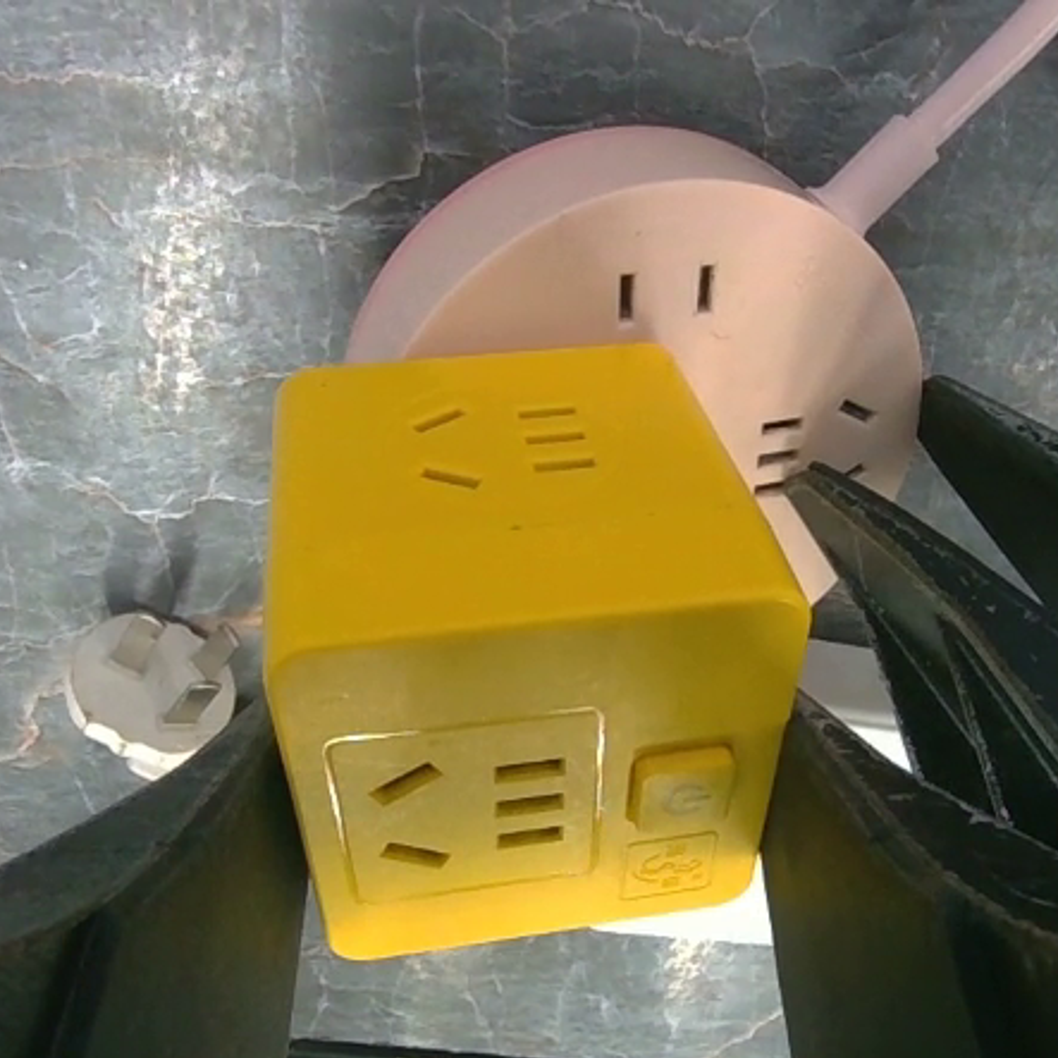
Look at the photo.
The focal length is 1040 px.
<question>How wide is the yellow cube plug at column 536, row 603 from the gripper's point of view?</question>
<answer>6 centimetres.</answer>
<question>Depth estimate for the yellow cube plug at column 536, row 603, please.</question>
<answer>11 centimetres.</answer>
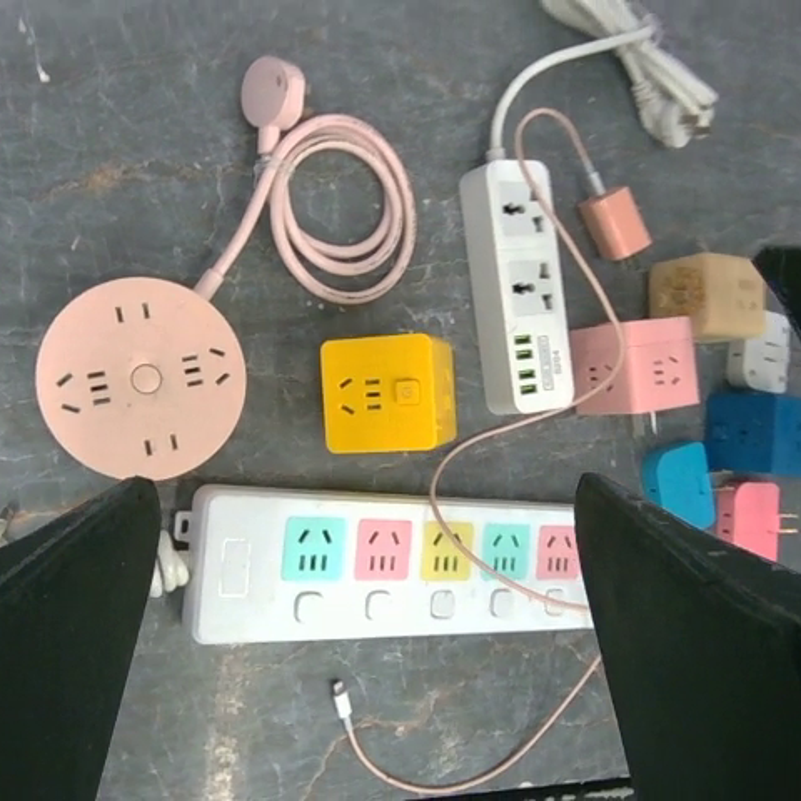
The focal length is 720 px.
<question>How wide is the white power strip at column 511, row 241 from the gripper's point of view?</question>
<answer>6 centimetres.</answer>
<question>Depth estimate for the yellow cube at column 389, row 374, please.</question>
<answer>37 centimetres.</answer>
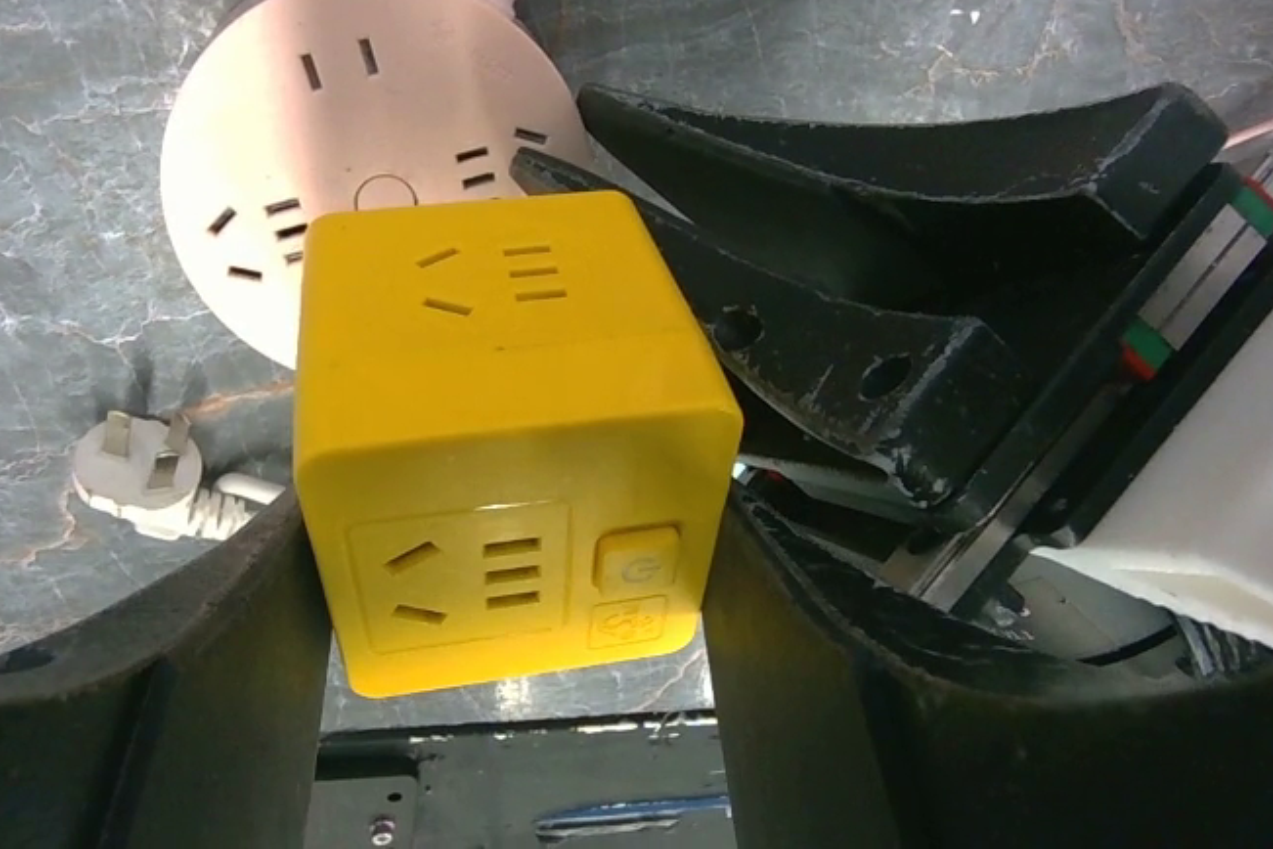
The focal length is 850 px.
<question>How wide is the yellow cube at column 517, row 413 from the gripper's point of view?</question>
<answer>6 centimetres.</answer>
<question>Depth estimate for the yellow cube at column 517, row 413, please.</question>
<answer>11 centimetres.</answer>
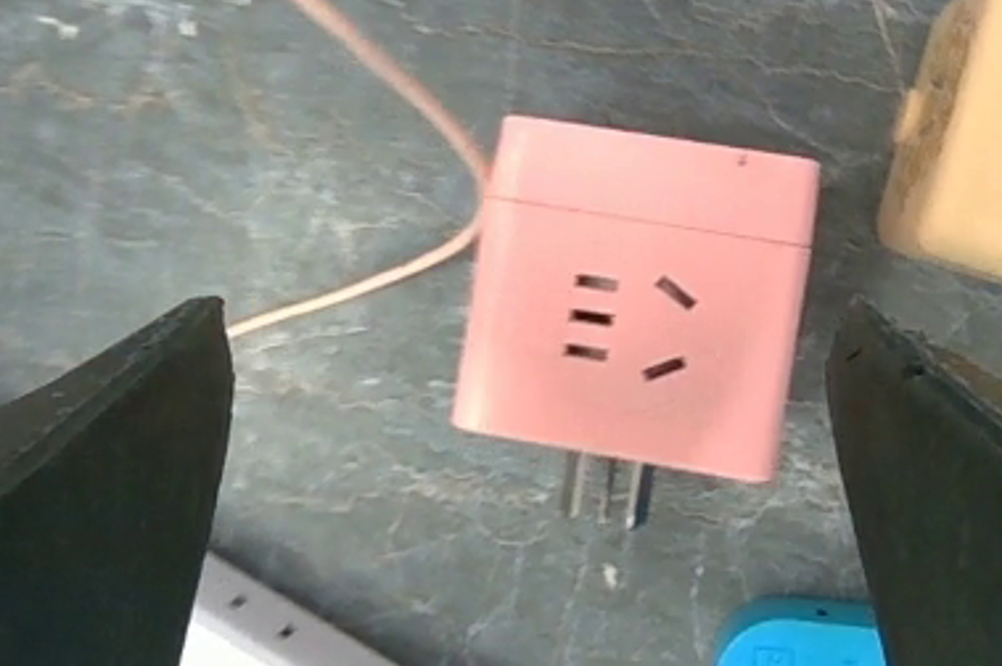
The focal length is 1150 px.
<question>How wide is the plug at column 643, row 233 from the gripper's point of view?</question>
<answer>6 centimetres.</answer>
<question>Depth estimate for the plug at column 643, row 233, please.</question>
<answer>20 centimetres.</answer>
